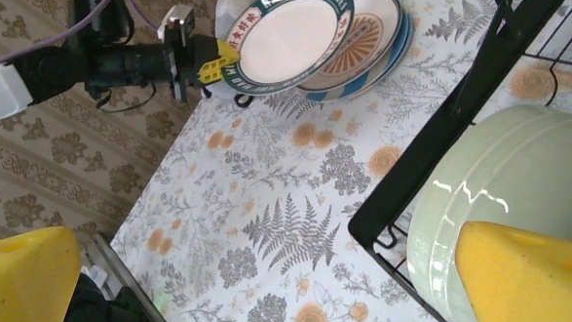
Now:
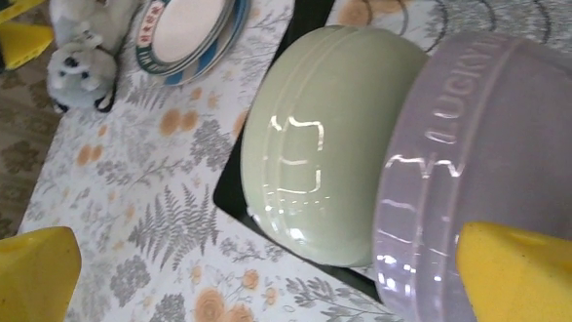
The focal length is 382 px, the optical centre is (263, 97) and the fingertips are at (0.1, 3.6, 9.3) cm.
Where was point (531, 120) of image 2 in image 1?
out of view
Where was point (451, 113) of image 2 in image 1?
out of view
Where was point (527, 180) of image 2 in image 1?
out of view
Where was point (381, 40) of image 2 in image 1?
out of view
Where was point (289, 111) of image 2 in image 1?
[484, 183]
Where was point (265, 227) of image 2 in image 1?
[417, 280]
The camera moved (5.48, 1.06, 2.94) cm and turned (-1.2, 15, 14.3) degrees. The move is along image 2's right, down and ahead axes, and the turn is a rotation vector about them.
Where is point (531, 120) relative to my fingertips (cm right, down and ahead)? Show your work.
In image 1: out of view, so can't triangulate
Depth by eye ≈ 13.4 cm
Right of the camera ≈ 9.6 cm
Down from the camera ≈ 0.8 cm
From the fingertips = (right, down, depth) − fingertips = (9.6, 0.8, 13.4) − (0.1, 3.6, 9.3) = (9.5, -2.8, 4.1) cm
Would the fingertips close on that exact spot? no
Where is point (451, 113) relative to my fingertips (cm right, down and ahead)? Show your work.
In image 1: out of view, so can't triangulate
Depth by eye ≈ 14.7 cm
Right of the camera = (x − centre x) × depth ÷ focal length = (451 − 263) × 14.7 ÷ 382 = 7.2 cm
Down from the camera = (y − centre y) × depth ÷ focal length = (113 − 97) × 14.7 ÷ 382 = 0.6 cm
From the fingertips = (right, down, depth) − fingertips = (7.2, 0.6, 14.7) − (0.1, 3.6, 9.3) = (7.1, -3.0, 5.4) cm
Would the fingertips close on that exact spot? no
